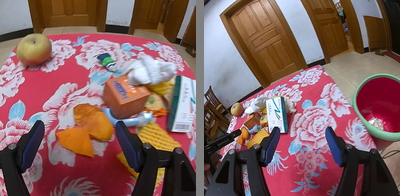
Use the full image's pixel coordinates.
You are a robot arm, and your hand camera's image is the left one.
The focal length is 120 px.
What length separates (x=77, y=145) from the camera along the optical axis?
135 millimetres

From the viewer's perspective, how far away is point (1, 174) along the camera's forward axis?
0.326 ft

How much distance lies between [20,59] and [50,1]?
1579mm

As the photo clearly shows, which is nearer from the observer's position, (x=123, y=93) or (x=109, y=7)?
(x=123, y=93)

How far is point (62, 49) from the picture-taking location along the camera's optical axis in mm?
263

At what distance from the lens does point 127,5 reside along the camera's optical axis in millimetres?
1143

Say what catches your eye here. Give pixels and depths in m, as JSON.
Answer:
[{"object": "orange peels", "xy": [90, 129], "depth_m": 0.146}]

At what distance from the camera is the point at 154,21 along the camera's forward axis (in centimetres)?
170.5

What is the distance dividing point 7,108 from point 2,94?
3.8 cm

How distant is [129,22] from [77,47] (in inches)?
59.40

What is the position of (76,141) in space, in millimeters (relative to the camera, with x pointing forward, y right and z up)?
(138, -24, -54)

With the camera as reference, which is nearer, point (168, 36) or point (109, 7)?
point (109, 7)

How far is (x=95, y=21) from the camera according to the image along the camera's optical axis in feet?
4.783

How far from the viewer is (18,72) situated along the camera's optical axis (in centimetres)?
20.8

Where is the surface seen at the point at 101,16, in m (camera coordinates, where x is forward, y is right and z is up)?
(1.260, 0.084, 1.039)

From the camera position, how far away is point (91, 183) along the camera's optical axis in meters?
0.120

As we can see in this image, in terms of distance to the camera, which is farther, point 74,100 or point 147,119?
point 74,100

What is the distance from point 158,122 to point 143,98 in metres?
0.066
